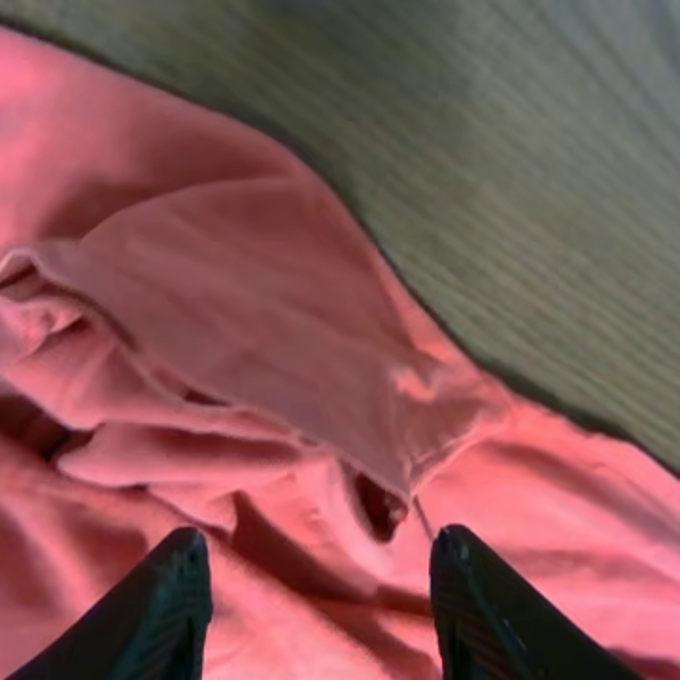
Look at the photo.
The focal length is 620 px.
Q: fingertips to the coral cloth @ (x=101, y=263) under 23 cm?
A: Yes.
